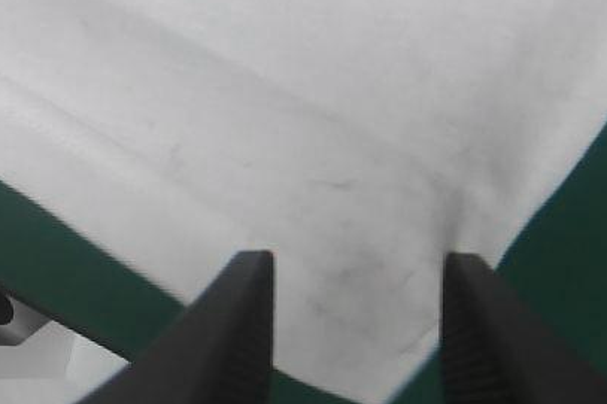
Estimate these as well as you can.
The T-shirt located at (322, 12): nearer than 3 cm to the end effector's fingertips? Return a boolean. false
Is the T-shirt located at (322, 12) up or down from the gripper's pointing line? up
